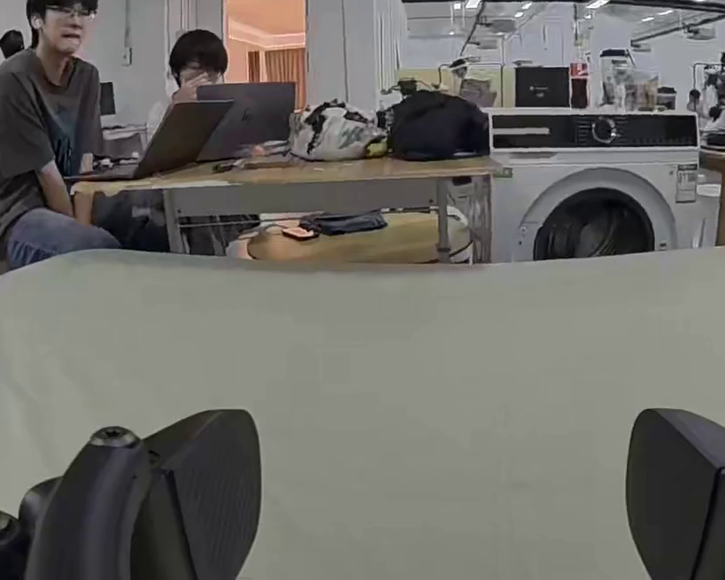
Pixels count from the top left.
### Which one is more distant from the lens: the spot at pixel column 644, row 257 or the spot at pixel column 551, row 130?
the spot at pixel column 551, row 130

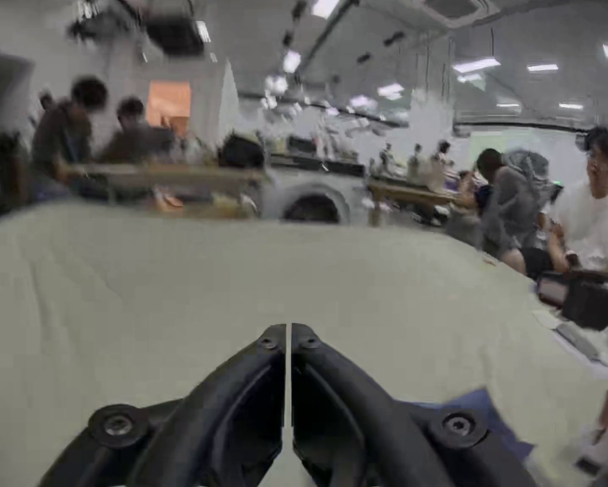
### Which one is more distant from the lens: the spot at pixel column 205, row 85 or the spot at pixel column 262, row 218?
the spot at pixel column 205, row 85

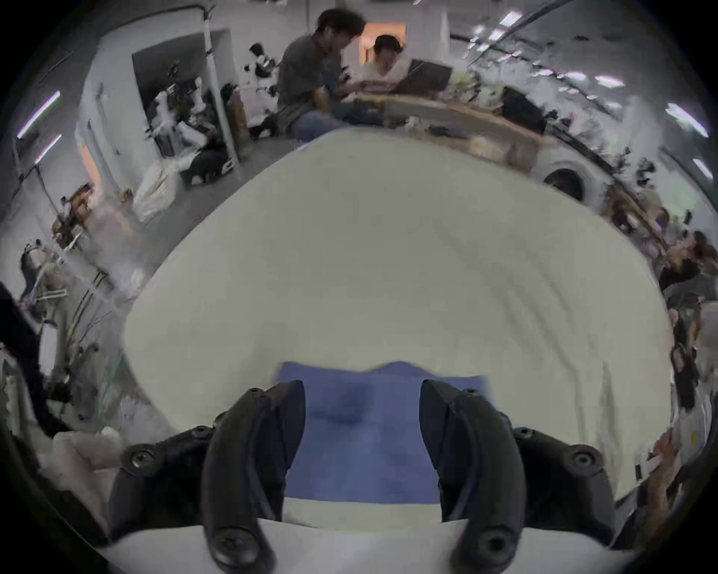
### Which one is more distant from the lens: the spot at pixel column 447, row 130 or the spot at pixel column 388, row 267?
the spot at pixel column 447, row 130

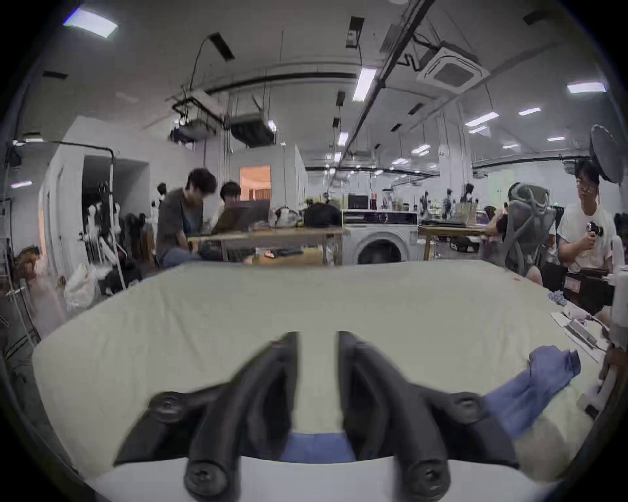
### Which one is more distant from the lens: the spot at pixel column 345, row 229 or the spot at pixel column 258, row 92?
the spot at pixel column 258, row 92

